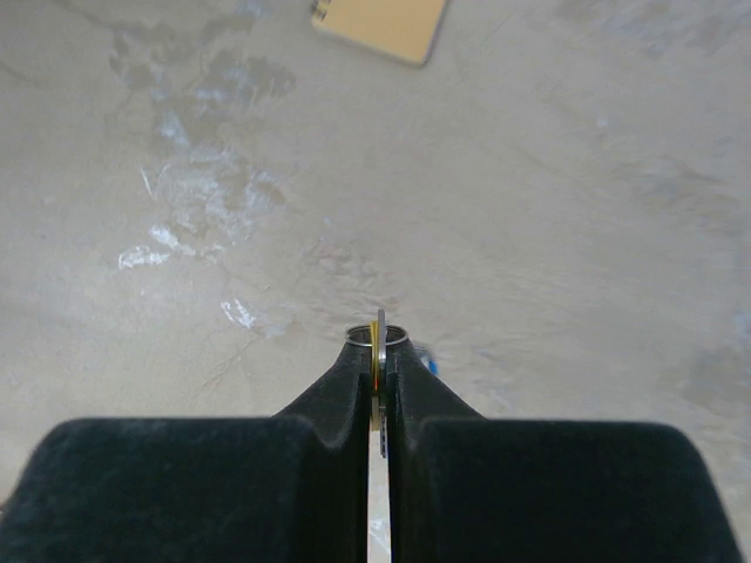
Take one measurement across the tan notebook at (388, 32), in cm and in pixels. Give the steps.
Actual size ≈ 7.6 cm
Edge pixels: (324, 32), (435, 32)
Size in pixels = 435 − 324 = 111 px
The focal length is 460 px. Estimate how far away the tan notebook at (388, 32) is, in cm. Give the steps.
Distance from the camera = focal length × actual size / size in pixels = 460 × 7.6 / 111 = 31.5 cm
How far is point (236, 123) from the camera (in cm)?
31.1
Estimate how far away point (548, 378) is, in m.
0.310
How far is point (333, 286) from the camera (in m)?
0.306
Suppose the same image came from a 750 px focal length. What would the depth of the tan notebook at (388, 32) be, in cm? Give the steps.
Distance from the camera = focal length × actual size / size in pixels = 750 × 7.6 / 111 = 51.4 cm
